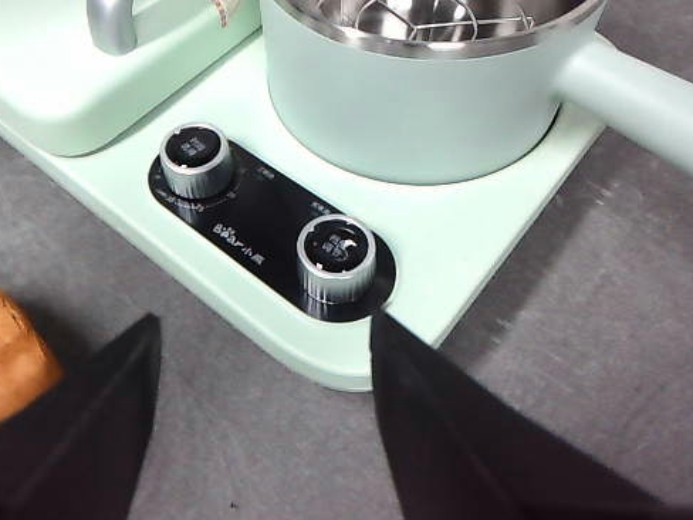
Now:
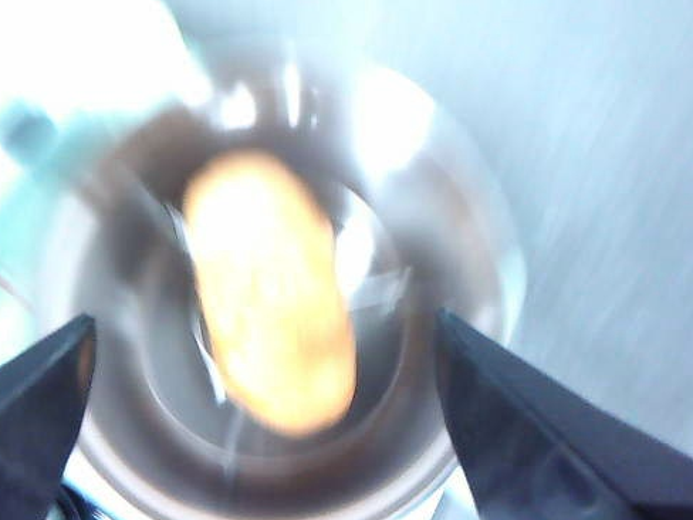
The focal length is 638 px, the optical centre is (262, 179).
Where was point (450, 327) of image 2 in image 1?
on the gripper
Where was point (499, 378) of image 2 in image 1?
on the gripper
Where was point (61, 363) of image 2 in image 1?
on the gripper
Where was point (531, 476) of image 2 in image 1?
on the gripper
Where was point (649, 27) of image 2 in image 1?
out of view
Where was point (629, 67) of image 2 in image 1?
out of view
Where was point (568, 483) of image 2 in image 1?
on the gripper
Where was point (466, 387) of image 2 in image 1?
on the gripper
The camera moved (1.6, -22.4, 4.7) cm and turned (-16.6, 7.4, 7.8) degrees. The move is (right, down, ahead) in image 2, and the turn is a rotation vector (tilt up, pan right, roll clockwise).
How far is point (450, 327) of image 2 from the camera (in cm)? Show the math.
In image 1: it moves with the camera, so can't triangulate
Depth: about 11.2 cm
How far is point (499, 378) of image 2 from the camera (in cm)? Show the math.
In image 1: it moves with the camera, so can't triangulate
Depth: about 9.3 cm
